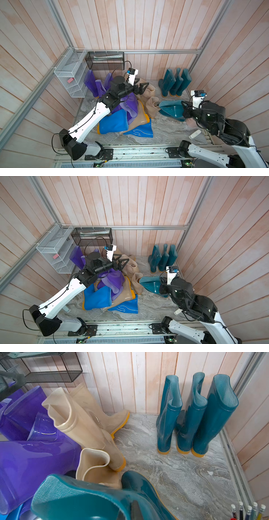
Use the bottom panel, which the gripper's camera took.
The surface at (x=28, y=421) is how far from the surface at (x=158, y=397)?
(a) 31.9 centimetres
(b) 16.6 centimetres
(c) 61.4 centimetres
(c) 61.4 centimetres
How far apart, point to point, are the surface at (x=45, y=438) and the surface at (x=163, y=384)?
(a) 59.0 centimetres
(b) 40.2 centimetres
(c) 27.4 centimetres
(a) 59.0 centimetres
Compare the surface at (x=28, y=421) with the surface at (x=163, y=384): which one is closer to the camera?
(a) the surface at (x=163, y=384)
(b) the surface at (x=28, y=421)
(b) the surface at (x=28, y=421)
